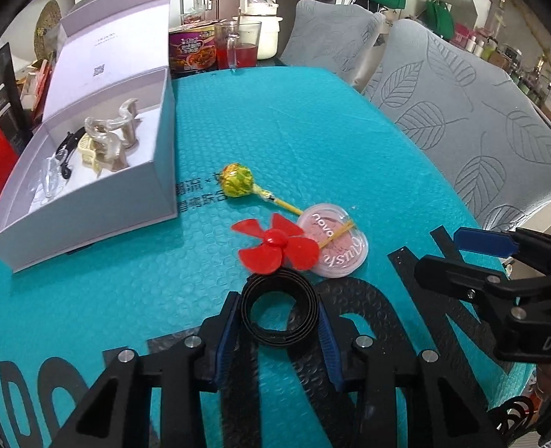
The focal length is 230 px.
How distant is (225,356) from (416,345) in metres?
0.14

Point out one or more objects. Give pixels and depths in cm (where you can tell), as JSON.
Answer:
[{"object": "kettle", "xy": [258, 23]}, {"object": "open white box", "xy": [91, 195], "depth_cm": 11.6}, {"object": "round pink blush compact", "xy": [335, 244], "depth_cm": 15.1}, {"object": "red propeller", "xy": [274, 243], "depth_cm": 12.3}, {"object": "black coiled strap roll", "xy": [276, 306], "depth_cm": 13.6}, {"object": "yellow-green lollipop", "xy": [237, 181], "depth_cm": 16.5}]

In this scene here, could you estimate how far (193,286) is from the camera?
138 millimetres

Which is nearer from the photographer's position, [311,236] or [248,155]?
[311,236]

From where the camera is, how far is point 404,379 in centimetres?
5.7

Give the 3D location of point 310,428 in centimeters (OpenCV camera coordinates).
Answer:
(2.1, 11.9, 9.2)

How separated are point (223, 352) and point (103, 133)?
23.5 centimetres

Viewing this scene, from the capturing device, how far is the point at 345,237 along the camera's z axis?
155mm

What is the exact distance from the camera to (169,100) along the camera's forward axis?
21.1cm

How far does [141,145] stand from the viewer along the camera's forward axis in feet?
0.70

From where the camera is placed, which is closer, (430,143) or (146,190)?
(146,190)

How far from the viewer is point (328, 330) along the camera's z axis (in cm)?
8.5

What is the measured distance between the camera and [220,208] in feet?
0.57

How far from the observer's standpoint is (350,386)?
0.198 ft

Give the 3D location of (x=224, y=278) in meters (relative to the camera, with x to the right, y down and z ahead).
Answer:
(-0.033, 0.035, 0.144)

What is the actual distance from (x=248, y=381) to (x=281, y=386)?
20mm

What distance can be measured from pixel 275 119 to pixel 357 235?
171 millimetres
